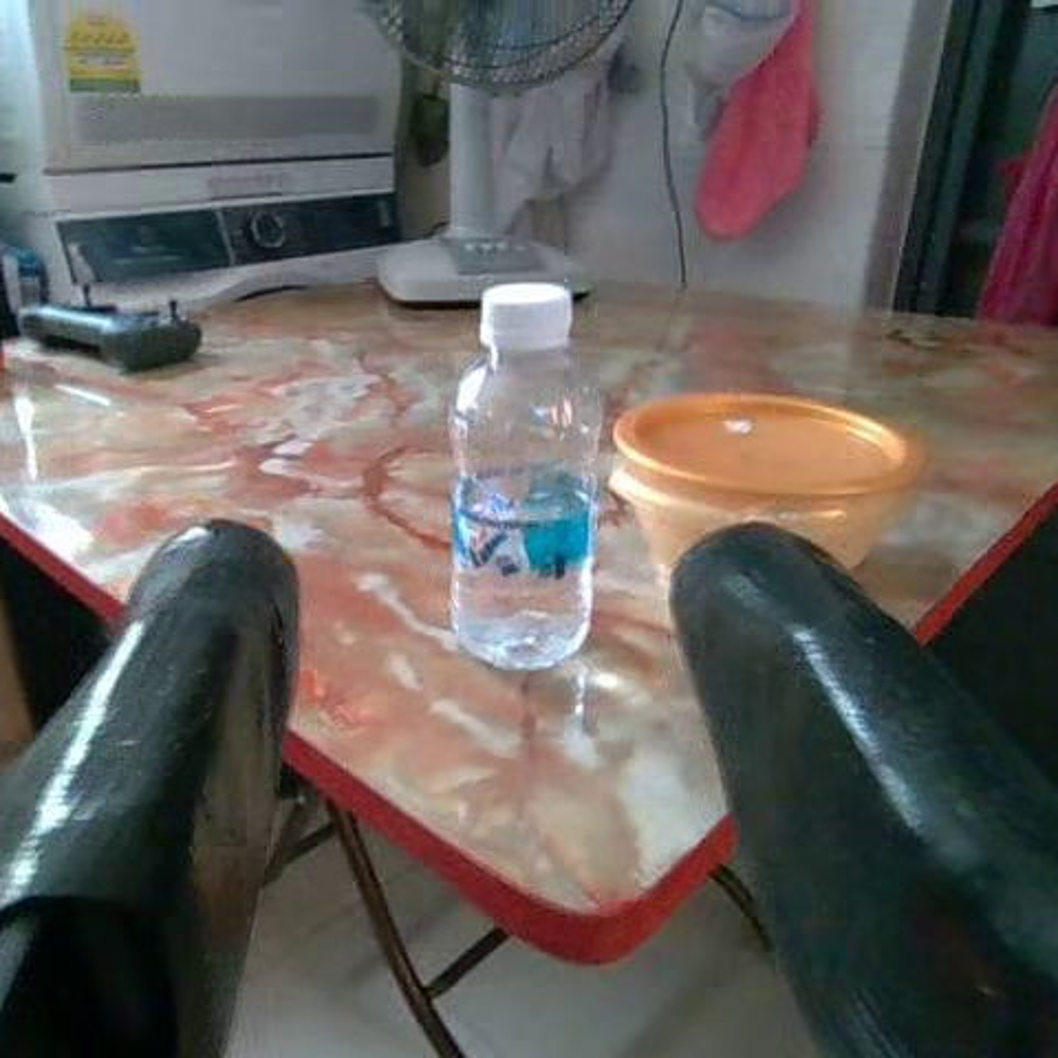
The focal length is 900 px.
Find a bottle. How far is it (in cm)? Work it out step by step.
Position in the image: (521, 474)
Edge pixels: (455, 477), (600, 477)
Size in pixels = 600 − 455 = 145 px
True size ≈ 5.2 cm
Depth = focal length × true size ÷ size in pixels = 900 × 5.2 ÷ 145 = 32.3 cm
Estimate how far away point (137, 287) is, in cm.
119.2
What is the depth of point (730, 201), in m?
1.10
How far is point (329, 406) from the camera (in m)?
0.65
